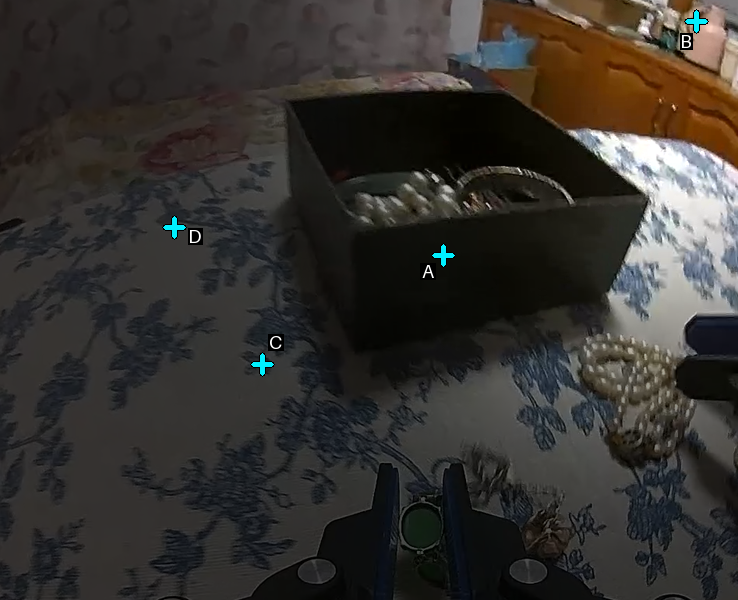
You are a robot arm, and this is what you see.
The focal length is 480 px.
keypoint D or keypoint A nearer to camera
Keypoint A.
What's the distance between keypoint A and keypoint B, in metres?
~1.823 meters.
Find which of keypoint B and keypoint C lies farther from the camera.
Keypoint B.
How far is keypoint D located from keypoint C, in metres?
~0.114 meters.
